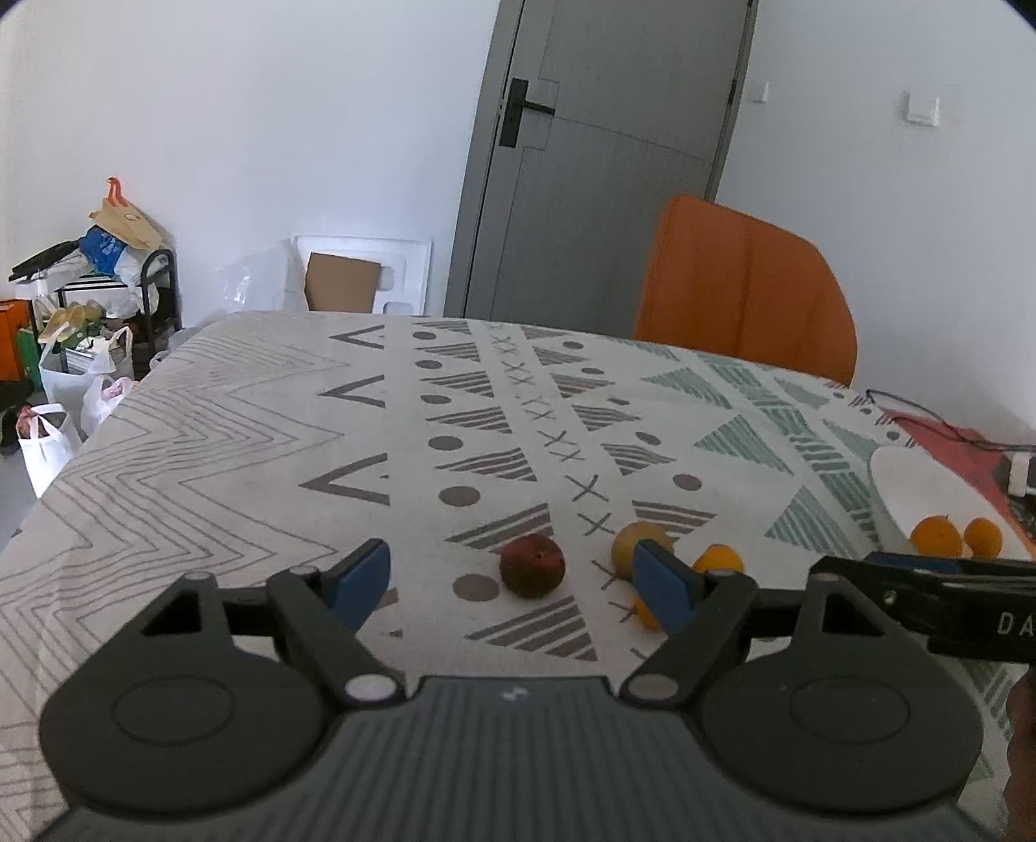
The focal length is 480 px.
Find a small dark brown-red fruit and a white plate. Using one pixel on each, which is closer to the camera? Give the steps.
Small dark brown-red fruit: pixel (530, 562), depth: about 18.1 cm
White plate: pixel (912, 486), depth: about 28.2 cm
Depths: 18.1 < 28.2
Closer: small dark brown-red fruit
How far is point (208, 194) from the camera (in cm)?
121.8
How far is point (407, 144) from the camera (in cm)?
128.8
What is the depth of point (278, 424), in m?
0.24
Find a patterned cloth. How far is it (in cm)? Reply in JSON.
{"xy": [282, 440], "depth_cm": 23.2}
